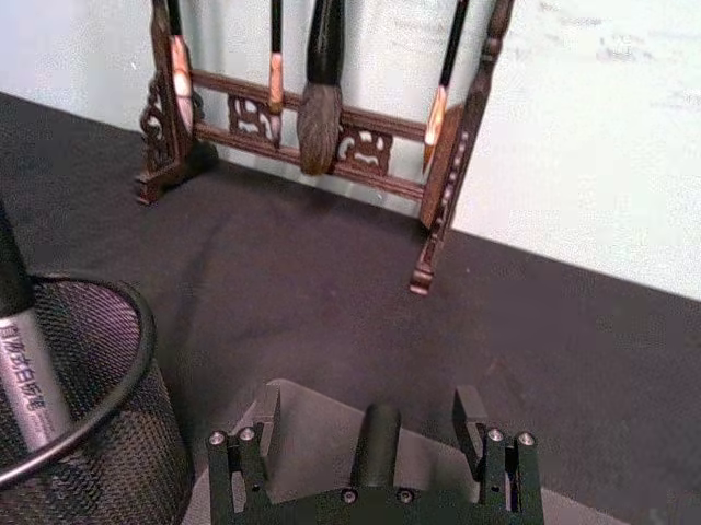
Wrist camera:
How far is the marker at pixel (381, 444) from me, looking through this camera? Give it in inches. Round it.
8 in from the camera.

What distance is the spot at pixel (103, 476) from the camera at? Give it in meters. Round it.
About 0.14 m from the camera.

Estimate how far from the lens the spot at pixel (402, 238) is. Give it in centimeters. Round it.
Estimated at 37 cm.

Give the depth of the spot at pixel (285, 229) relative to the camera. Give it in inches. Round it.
I'd say 15 in.

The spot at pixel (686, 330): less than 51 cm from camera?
Yes.

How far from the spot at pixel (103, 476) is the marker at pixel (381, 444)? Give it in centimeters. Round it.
About 12 cm apart.

